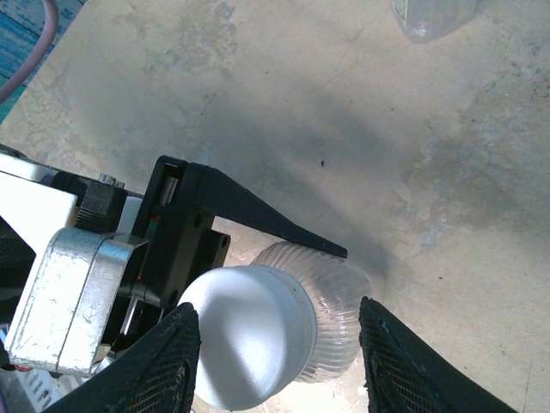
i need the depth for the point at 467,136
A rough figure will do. I'd estimate 27 cm.
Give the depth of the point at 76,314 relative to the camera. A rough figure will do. Depth: 10 cm.
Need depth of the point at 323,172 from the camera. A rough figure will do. It's roughly 31 cm from the lens.
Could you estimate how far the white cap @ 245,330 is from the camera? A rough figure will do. I'd say 10 cm.
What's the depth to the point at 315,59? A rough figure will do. It's roughly 33 cm from the lens.
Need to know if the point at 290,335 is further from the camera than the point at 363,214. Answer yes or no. no
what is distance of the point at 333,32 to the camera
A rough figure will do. Approximately 33 cm.
